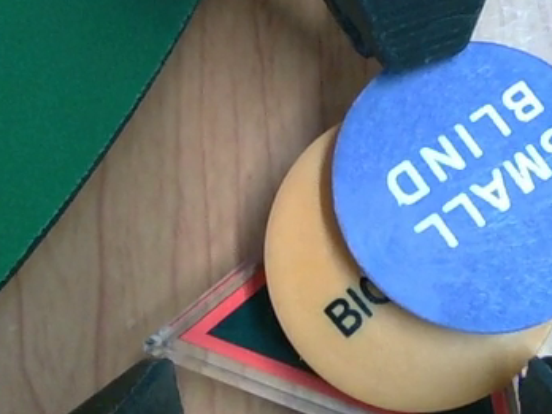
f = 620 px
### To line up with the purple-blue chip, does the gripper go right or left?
Right.

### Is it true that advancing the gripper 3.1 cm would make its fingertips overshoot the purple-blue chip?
Yes.

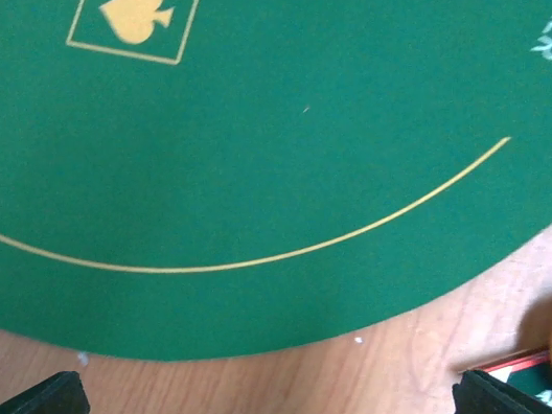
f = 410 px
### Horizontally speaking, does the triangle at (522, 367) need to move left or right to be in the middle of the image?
Left.

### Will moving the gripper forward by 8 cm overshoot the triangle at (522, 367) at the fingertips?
Yes.

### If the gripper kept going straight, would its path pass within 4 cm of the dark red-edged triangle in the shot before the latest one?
Yes.

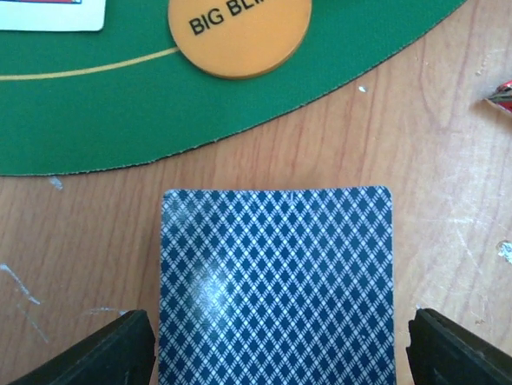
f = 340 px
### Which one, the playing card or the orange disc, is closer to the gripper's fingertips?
The orange disc.

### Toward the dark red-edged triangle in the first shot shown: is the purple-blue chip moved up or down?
Down.

